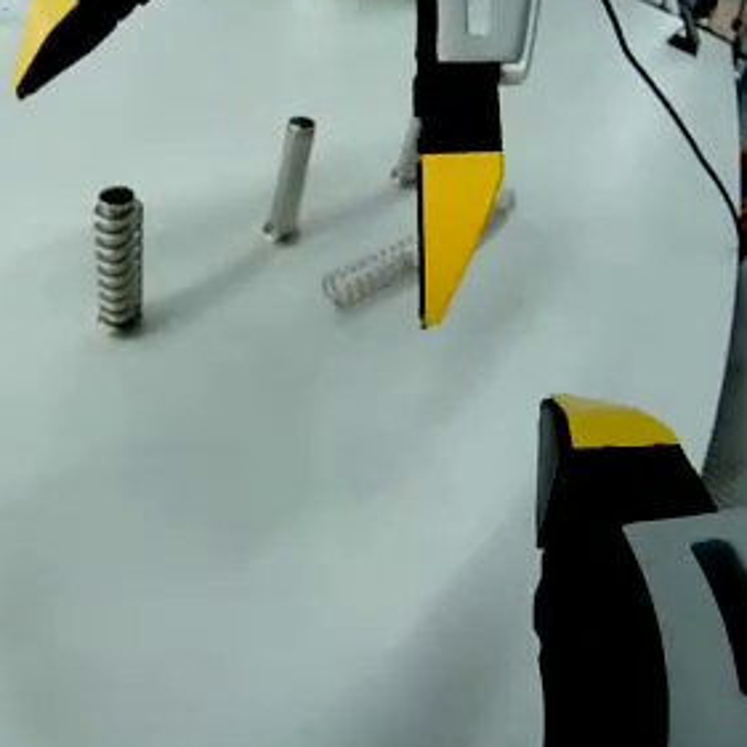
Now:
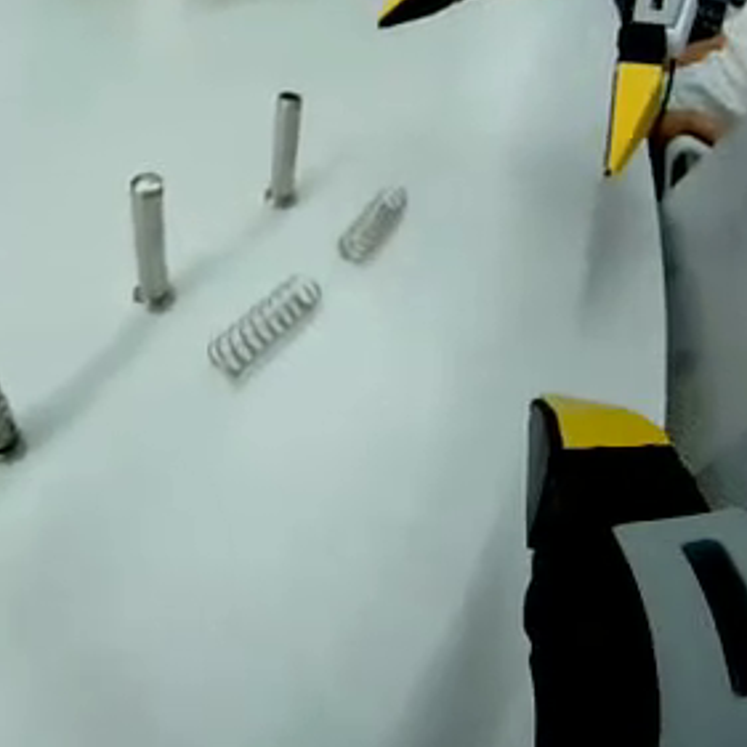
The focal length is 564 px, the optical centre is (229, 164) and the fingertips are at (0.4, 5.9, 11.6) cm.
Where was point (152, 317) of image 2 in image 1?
[276, 250]
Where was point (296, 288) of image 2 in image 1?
[410, 248]
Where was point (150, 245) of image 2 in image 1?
[290, 185]
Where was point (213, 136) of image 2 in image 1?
[350, 120]
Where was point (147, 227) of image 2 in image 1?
[292, 166]
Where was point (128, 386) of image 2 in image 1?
[246, 299]
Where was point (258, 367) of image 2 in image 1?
[364, 308]
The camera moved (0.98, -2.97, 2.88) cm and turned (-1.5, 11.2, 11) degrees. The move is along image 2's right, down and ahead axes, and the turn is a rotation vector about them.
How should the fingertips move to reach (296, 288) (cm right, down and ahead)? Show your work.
Same point in image 1: (410, 248)
Lens distortion: small
Without the rotation = (410, 248) rotated by (1.5, -11.2, -11) degrees = (305, 206)
Shift in y = 206 - 288 = -82 px
Pixels from centre = 206 - 164 = 42 px
Depth = (focal length · move down - pixels from centre · move ahead) / shift = (564 · (-2.97) - 42 · 2.88) / (-82) = (-1675.08 - 120.96) / (-82) = -1796.04 / (-82) = 21.9 cm
Right of the camera ≈ 2.7 cm
Down from the camera ≈ 5.0 cm
Offset = (right, down, depth) - fingertips = (2.7, 5.0, 21.9) - (0.4, 5.9, 11.6) = (2.3, -0.9, 10.3) cm
Is that point where the fingertips would close? no
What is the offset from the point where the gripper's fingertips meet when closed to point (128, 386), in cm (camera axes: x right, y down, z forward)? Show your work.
Same point in image 1: (246, 299)
Lens distortion: too large to triangulate
Depth by eye ≈ 18.7 cm
Right of the camera ≈ -3.6 cm
Down from the camera ≈ 7.9 cm
Offset = (right, down, depth) - fingertips = (-3.6, 7.9, 18.7) - (0.4, 5.9, 11.6) = (-4.0, 2.0, 7.1) cm
Is that point where the fingertips would close? no
